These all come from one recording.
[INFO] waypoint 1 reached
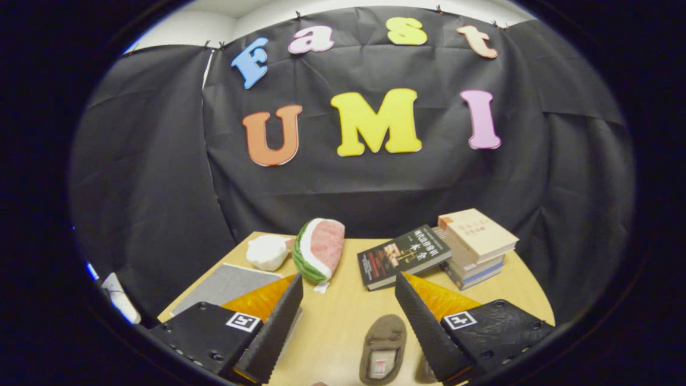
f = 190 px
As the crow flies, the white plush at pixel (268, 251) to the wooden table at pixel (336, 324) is 345mm.
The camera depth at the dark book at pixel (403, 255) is 501mm.
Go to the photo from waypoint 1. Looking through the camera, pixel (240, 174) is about 916mm away.
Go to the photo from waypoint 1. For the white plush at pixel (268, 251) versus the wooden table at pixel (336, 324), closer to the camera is the wooden table.
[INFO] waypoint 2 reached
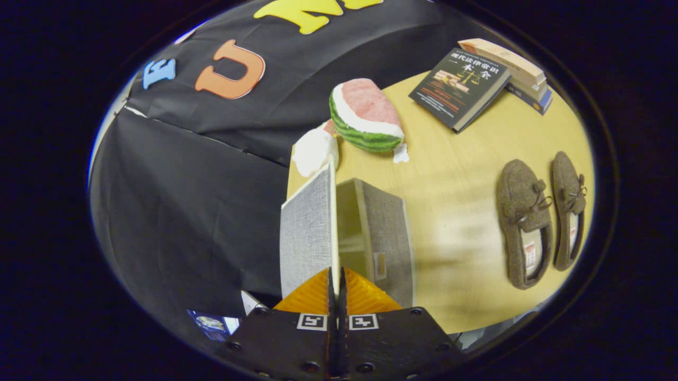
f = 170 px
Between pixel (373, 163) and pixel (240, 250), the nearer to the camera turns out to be pixel (373, 163).
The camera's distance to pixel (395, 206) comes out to 291mm.
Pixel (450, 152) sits 301mm from the camera.
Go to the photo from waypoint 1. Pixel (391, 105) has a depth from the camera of 698mm.
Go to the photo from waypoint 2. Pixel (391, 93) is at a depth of 447mm.
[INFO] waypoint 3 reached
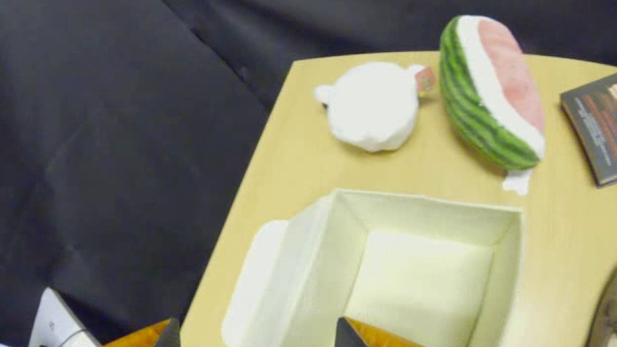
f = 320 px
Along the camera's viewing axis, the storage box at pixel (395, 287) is 378mm out.
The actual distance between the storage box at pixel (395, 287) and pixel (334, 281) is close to 96mm.
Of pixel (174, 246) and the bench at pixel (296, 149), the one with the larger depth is pixel (174, 246).
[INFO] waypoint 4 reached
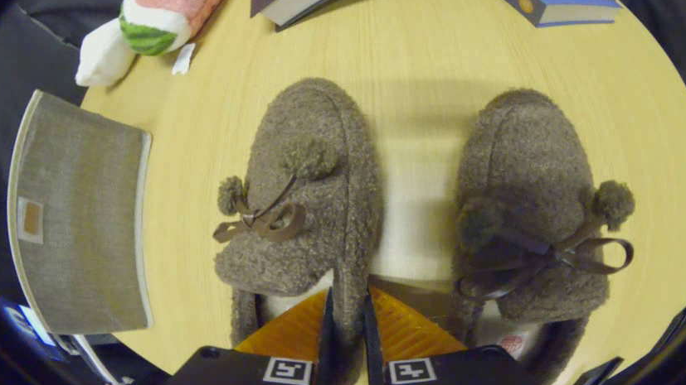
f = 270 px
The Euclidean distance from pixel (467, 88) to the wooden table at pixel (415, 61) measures 50mm.
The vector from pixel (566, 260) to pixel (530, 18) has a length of 266mm.
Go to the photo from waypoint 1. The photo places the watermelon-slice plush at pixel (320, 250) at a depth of 534mm.
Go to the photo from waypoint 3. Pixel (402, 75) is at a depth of 467mm.
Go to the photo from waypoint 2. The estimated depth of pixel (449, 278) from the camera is 232mm.
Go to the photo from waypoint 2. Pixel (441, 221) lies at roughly 281mm from the camera.
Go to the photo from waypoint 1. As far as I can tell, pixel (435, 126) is 676mm from the camera.
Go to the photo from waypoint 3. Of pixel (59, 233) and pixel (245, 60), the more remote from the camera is pixel (245, 60).
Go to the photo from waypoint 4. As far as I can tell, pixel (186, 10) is 206mm from the camera.
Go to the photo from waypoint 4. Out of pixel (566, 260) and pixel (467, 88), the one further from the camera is pixel (467, 88).
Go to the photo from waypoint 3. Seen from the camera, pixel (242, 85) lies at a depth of 985mm.
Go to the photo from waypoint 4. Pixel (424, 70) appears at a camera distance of 185mm.
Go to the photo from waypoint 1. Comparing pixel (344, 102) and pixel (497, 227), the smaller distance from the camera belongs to pixel (497, 227).
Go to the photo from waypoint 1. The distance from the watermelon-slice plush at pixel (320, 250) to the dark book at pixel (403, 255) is 239mm.
